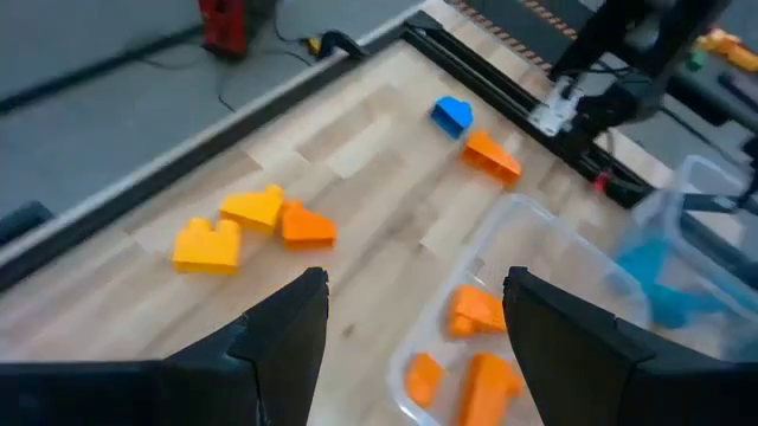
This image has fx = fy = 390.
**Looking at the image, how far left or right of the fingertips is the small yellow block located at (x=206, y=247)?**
0.201 m to the left

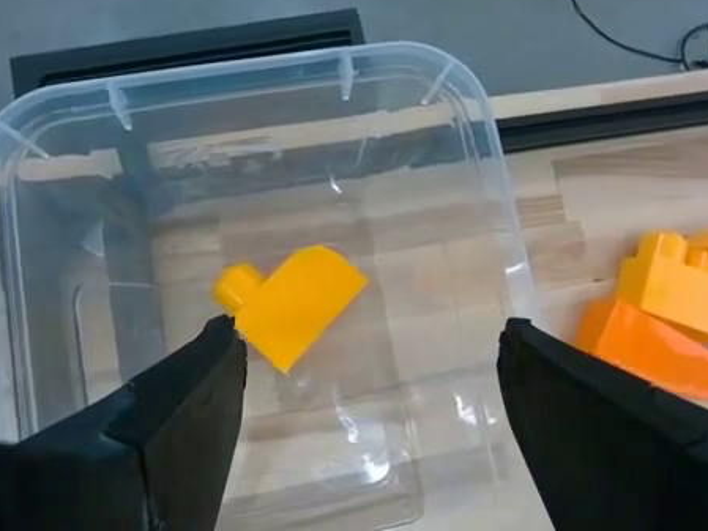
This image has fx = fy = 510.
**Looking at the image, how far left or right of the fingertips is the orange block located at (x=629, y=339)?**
0.172 m to the right

